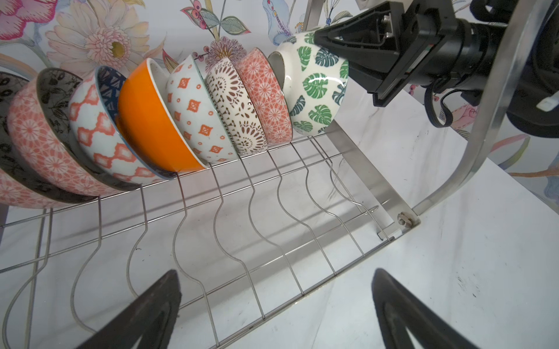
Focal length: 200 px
Forward gap along the approach axis between gripper tips and the dish rack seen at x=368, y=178? Answer: 150 mm.
What planar nudge makes the fingers point straight at the green leaf bowl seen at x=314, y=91? Answer: Move 37 mm right and 65 mm up to align with the green leaf bowl.
In which lateral direction, left or right, does the dish rack sit relative to the gripper? Answer: right
Robot, how far forward along the gripper's pointing direction is the green leaf bowl from your fingertips? Answer: 145 mm more.
